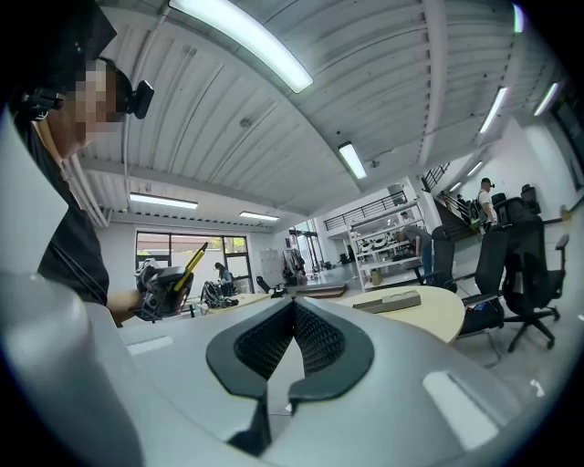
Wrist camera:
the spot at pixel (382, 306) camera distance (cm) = 74.7
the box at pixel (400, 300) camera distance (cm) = 68.6
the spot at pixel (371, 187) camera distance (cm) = 368.2
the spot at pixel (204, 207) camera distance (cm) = 312.9
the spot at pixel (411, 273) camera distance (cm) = 285.2
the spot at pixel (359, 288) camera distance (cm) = 370.2
